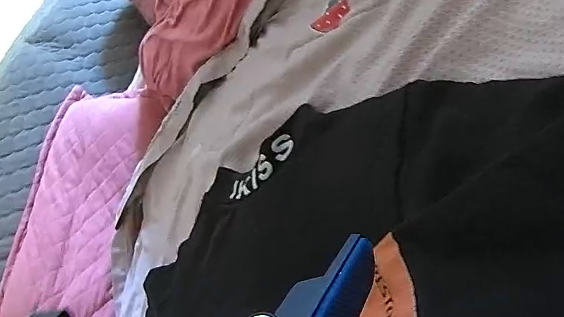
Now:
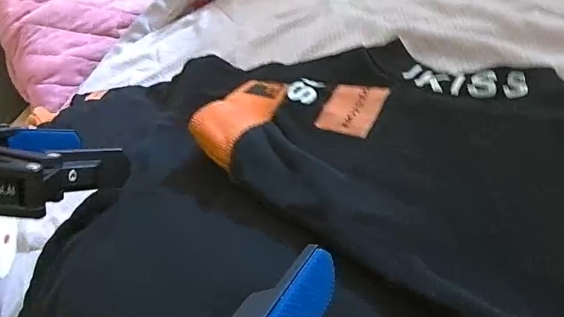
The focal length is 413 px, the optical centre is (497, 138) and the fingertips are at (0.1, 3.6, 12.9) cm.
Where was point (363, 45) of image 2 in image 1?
[207, 190]
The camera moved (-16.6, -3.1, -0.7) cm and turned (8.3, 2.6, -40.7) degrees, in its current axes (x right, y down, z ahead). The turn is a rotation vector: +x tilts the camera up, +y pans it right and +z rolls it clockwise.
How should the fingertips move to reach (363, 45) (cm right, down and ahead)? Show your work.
In image 1: (207, 190)
Lens distortion: too large to triangulate
Depth by eye ~ 32.7 cm
Right of the camera ~ -11.2 cm
Down from the camera ~ -7.7 cm
Offset = (right, down, depth) - fingertips = (-11.2, -7.7, 32.7) - (0.1, 3.6, 12.9) = (-11.3, -11.3, 19.8) cm
Between the fingers? no
